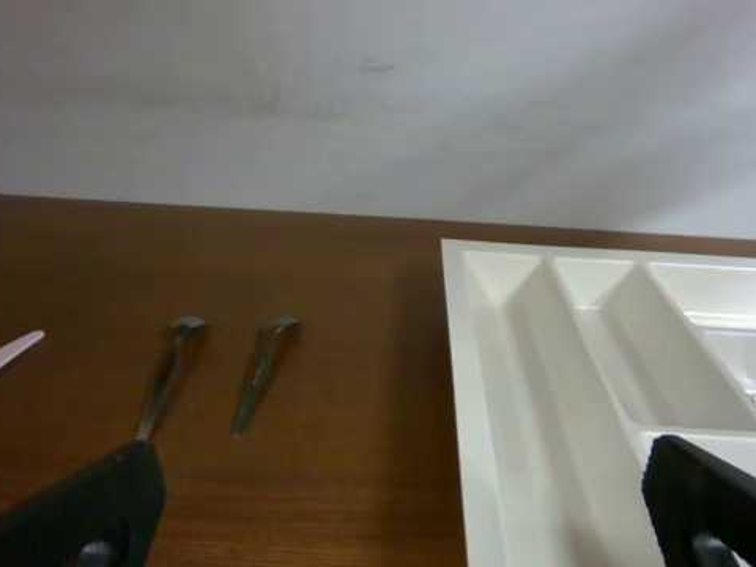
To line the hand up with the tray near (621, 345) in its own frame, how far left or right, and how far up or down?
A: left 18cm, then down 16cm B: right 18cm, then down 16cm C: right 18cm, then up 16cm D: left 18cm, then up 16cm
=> B
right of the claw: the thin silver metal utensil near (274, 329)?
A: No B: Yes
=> A
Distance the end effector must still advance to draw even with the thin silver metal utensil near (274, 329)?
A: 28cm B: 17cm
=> A
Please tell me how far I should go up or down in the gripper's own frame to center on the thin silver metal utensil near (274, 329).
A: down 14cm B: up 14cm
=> A
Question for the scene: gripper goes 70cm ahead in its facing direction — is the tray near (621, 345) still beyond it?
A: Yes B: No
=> B
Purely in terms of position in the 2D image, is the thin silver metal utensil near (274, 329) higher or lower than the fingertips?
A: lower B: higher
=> B
